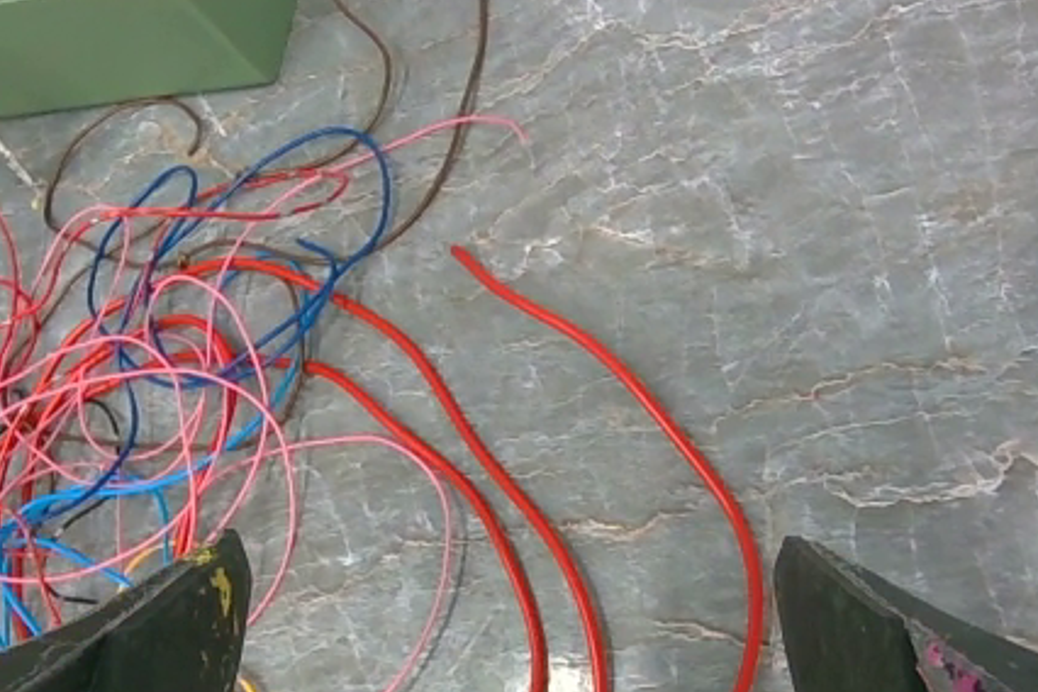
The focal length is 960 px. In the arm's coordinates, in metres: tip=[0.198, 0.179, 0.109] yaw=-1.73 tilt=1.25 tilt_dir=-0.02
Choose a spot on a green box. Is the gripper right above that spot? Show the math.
Green box: pixel (179, 6)
Where the gripper would land: (669, 643)
Error right in the picture ≈ -0.134 m
Error up in the picture ≈ 0.203 m
Picture right, in the arm's axes = (cos(yaw), sin(yaw)) = (cos(-1.73), sin(-1.73)) = (-0.159, -0.987)
Picture up, in the arm's axes = (-sin(yaw), cos(yaw)) = (0.987, -0.159)
Move = error right * picture right + error up * picture up = -0.134 * (-0.159, -0.987) + 0.203 * (0.987, -0.159) = (0.222, 0.100) m
New position = tip + move = (0.198, 0.179) + (0.222, 0.100) = (0.420, 0.279) m
Distance to move = sqrt(0.222^2 + 0.100^2) = 0.243 m
Lined up (within 0.02 m)? 0.243 >= 0.02, so no
